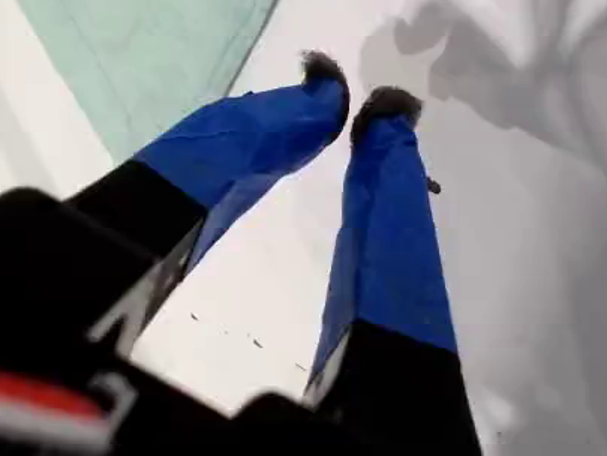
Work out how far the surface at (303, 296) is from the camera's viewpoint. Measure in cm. About 24 cm.
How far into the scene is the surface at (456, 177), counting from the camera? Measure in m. The surface at (456, 177) sits about 0.17 m away.
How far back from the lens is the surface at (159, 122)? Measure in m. It's roughly 0.26 m from the lens.
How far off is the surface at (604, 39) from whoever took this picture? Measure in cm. The surface at (604, 39) sits about 13 cm away.
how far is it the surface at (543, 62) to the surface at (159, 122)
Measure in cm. About 15 cm, straight-line.
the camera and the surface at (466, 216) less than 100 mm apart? No.
